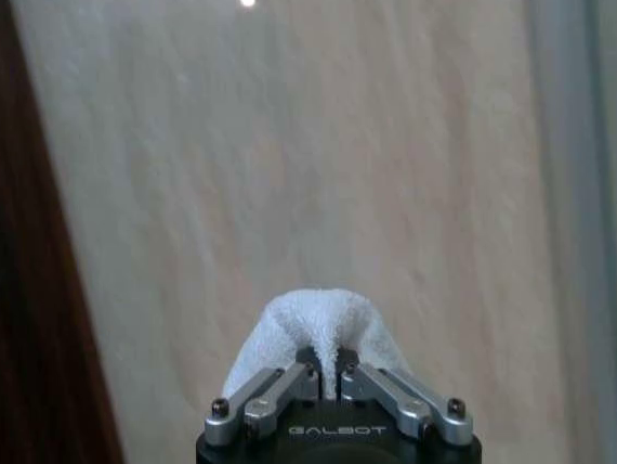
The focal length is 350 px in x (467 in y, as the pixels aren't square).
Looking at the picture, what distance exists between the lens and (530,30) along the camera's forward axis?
336 mm

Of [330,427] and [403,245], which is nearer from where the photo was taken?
[330,427]

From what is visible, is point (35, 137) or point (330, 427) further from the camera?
point (35, 137)

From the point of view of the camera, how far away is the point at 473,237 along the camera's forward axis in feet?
1.149

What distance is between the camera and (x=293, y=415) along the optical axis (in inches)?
5.45

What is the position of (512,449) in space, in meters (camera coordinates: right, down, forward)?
(0.214, 0.171, 0.365)

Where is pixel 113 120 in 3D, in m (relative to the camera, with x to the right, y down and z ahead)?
(-0.194, -0.082, 0.348)

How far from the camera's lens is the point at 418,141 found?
1.129ft

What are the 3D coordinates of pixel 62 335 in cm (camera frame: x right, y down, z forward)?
(-25.5, 8.0, 35.9)

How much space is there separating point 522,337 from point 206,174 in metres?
0.343

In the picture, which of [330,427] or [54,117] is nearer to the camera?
[330,427]

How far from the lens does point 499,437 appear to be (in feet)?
1.196

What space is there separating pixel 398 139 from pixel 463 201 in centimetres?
7.9

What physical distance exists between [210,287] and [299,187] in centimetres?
11.9

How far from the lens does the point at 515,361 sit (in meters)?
0.359

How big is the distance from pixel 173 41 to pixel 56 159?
14.9 centimetres

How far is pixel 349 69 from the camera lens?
1.115 feet

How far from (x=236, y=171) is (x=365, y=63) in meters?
0.147

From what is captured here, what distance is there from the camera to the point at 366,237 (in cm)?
35.2

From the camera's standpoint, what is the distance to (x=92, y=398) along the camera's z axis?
370 millimetres

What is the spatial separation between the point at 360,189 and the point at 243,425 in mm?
248
